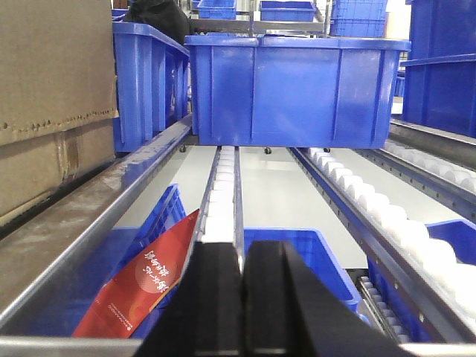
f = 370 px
With x increasing rightward, is the step dx from the conveyor to the image centre positive? -> yes
If the conveyor were knocked straight sideways toward the closer of the photo's left and right edges, which edge would it head for, right or left? -> left
